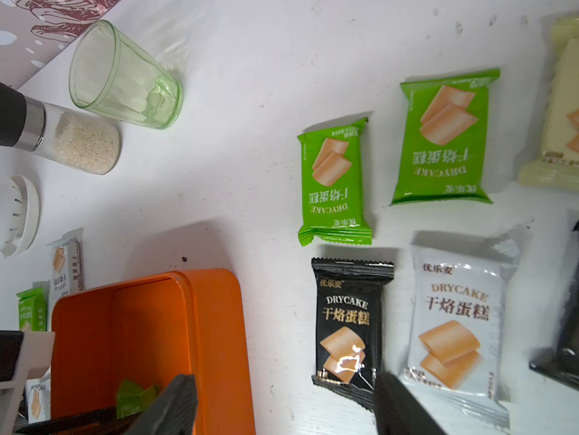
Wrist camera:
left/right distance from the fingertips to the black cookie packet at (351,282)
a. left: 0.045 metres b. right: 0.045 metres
b
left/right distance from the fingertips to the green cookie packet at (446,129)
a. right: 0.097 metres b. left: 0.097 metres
a
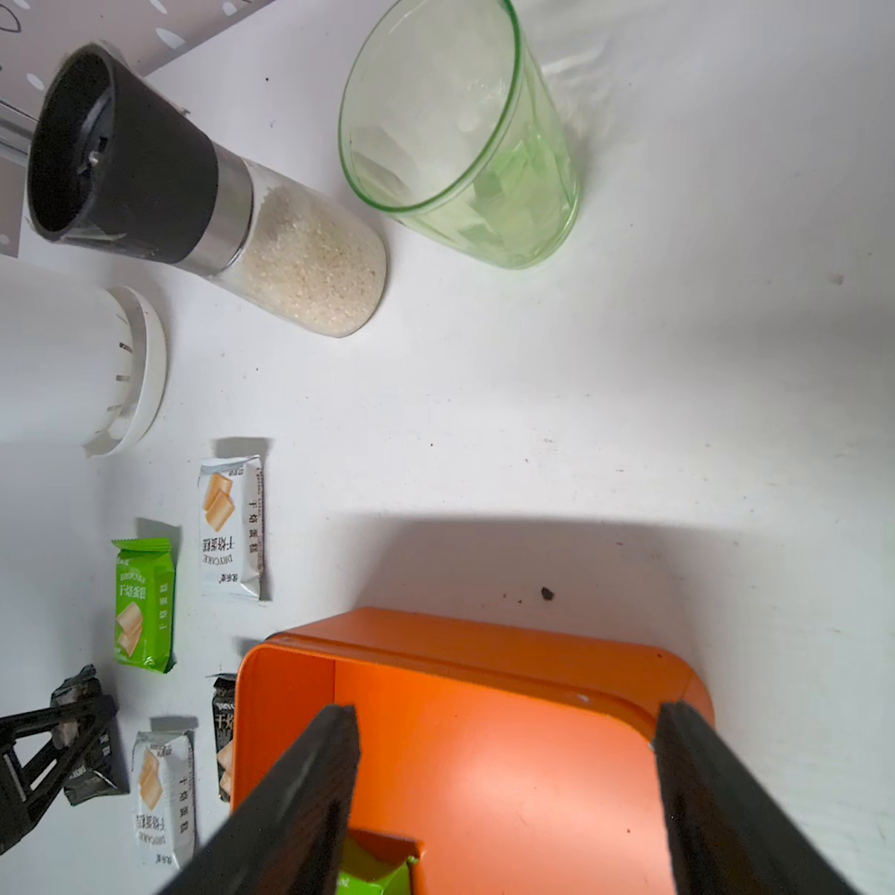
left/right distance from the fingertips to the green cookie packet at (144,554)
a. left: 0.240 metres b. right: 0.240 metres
a
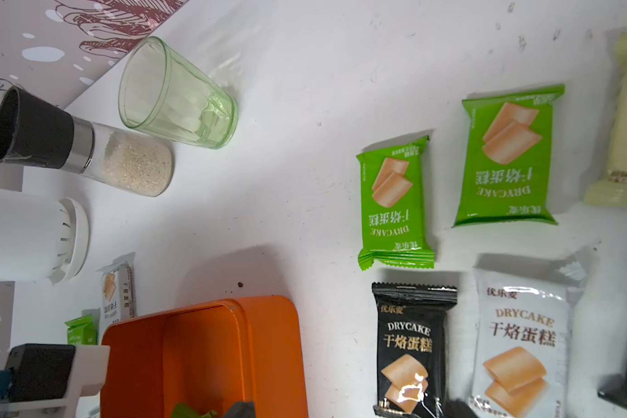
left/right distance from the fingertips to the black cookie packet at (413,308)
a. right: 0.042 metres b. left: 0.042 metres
a
